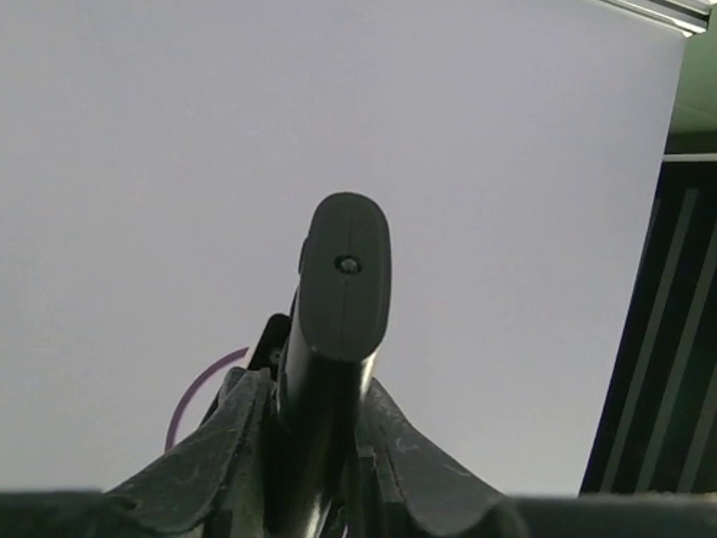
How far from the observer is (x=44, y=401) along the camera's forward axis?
0.65 m

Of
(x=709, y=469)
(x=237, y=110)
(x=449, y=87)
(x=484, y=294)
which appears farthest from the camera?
(x=709, y=469)

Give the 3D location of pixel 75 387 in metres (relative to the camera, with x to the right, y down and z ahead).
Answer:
(-0.314, 0.131, 0.663)

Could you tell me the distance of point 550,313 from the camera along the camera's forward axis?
2.736ft

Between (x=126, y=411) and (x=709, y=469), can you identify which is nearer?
(x=126, y=411)

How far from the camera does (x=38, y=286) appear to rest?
2.090 feet

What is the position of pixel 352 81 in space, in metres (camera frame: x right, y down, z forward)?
(-0.008, -0.211, 0.715)

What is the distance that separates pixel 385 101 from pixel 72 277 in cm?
40.1

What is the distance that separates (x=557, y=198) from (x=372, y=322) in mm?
767

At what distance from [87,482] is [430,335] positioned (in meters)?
0.45

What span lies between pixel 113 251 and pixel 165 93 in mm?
178

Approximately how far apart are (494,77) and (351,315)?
0.73 m

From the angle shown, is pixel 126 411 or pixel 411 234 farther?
pixel 411 234

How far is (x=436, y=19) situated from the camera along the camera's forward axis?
28.94 inches

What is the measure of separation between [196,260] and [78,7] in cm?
27.9

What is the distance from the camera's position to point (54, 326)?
0.65 metres

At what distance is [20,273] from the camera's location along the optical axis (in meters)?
0.63

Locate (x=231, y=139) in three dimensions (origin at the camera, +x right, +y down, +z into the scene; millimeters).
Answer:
(-140, -142, 683)

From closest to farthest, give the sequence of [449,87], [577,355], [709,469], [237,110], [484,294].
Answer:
1. [237,110]
2. [449,87]
3. [484,294]
4. [577,355]
5. [709,469]

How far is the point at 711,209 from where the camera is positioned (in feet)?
8.63

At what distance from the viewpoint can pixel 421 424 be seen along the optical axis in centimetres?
79.9

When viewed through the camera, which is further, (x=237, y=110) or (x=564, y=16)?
(x=564, y=16)

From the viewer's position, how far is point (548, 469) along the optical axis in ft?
2.86
